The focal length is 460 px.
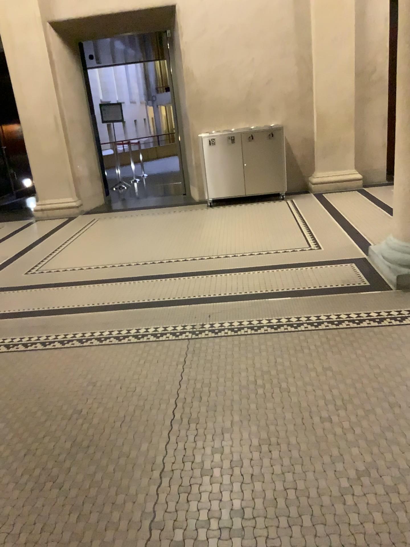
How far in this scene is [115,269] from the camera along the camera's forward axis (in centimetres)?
428

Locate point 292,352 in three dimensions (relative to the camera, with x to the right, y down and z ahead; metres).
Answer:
(0.50, 0.48, 2.57)

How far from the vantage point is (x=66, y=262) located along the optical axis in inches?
182

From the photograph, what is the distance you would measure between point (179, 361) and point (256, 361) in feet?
1.46

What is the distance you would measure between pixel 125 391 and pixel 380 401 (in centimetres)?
125

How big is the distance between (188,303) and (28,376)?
48.5 inches

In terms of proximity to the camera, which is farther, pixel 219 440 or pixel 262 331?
pixel 262 331

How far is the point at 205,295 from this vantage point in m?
3.51

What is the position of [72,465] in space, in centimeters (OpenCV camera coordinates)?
(-55, 83, 190)

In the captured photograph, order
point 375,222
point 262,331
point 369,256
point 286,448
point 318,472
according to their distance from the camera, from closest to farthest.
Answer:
point 318,472 → point 286,448 → point 262,331 → point 369,256 → point 375,222

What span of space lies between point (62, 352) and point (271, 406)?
1425 millimetres

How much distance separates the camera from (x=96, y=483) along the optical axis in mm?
1800

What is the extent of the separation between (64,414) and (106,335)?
849mm

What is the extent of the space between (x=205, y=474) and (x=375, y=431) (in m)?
0.73

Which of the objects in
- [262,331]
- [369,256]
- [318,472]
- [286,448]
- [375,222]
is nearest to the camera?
[318,472]

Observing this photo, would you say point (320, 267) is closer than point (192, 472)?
No

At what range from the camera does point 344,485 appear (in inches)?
65.2

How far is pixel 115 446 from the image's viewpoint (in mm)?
1979

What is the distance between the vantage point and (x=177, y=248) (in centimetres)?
477

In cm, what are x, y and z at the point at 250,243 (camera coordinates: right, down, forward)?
(47, -25, 468)

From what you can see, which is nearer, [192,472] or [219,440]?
[192,472]

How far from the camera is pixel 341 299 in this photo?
3176 millimetres

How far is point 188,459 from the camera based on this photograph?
73.3 inches
